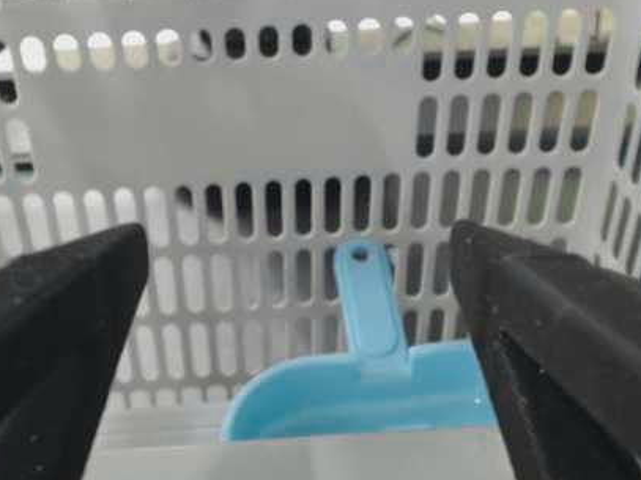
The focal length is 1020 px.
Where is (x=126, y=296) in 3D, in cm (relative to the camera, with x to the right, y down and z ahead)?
(-2.7, 0.8, 14.3)

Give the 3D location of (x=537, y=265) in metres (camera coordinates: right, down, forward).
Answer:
(0.026, 0.003, 0.124)

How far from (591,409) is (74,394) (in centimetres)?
6.3

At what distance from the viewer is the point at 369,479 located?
0.21 meters

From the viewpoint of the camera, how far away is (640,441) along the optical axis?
0.09 metres

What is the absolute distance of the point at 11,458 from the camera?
12.0 centimetres

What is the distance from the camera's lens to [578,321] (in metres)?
0.10

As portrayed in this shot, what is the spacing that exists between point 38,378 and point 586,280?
0.06 metres

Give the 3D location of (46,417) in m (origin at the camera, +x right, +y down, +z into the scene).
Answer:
(-0.033, 0.022, 0.125)

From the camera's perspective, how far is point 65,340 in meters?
0.12

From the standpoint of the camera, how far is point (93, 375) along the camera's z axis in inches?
5.21

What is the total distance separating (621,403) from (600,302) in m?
0.02

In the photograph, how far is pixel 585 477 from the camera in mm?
121

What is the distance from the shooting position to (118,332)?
14.1cm

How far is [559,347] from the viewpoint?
11.0 cm
